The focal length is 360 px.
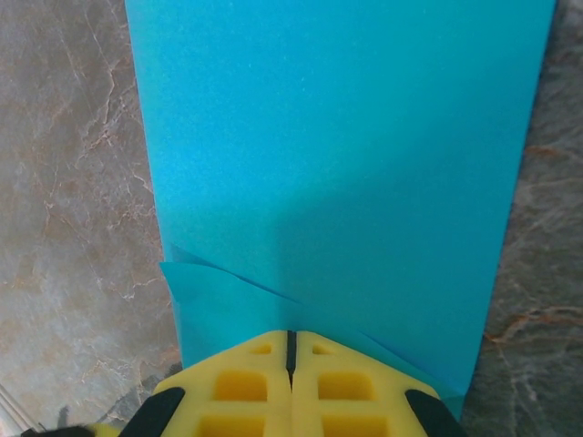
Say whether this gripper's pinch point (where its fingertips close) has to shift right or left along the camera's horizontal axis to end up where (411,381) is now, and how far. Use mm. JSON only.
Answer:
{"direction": "right", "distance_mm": 21}

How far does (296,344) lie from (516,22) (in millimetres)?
72

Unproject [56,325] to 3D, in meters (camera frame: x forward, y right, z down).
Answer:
(0.233, -0.157, 0.073)

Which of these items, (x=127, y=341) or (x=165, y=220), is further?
(x=127, y=341)

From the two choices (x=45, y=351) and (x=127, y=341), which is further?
(x=45, y=351)

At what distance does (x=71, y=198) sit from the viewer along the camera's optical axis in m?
0.162

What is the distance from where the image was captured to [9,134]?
0.189 metres

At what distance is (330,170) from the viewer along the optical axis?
0.243 feet

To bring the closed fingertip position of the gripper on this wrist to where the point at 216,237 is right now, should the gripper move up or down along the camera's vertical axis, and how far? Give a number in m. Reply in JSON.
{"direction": "up", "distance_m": 0.029}

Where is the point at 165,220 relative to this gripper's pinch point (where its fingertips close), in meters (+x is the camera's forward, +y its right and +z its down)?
(0.020, -0.042, -0.034)

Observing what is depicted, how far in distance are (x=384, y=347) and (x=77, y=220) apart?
0.150 m

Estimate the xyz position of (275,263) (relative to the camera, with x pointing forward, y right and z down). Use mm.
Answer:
(90, -5, 12)

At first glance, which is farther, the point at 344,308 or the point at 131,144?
the point at 131,144

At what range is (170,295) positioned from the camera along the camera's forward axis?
0.419 ft

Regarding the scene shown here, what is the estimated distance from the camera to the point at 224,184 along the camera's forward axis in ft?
0.306

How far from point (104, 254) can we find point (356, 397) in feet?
0.422

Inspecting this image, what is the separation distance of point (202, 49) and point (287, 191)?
0.131ft

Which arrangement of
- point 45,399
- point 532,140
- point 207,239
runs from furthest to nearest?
1. point 45,399
2. point 207,239
3. point 532,140

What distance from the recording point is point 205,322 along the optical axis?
0.117 metres

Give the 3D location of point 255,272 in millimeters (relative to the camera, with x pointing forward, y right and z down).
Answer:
(96, -11, 15)

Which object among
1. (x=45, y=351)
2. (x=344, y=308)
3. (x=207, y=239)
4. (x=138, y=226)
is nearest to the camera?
(x=344, y=308)

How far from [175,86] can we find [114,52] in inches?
1.33

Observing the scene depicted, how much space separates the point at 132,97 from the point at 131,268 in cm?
6.8

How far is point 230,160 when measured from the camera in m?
0.090

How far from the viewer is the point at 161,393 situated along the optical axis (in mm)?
62

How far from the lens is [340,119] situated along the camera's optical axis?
69 millimetres

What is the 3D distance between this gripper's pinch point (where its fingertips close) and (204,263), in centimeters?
3.8
